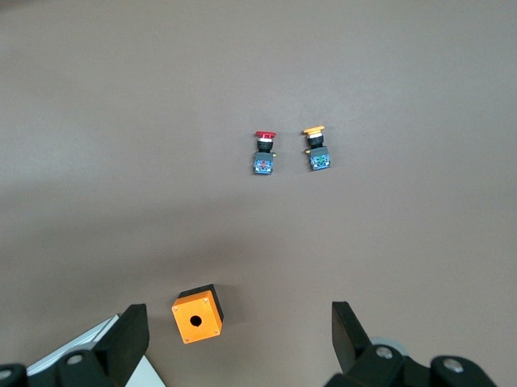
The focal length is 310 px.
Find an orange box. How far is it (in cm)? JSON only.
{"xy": [196, 310], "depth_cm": 57.3}
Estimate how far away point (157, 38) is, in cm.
57.3
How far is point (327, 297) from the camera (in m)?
0.633
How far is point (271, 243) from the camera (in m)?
0.620
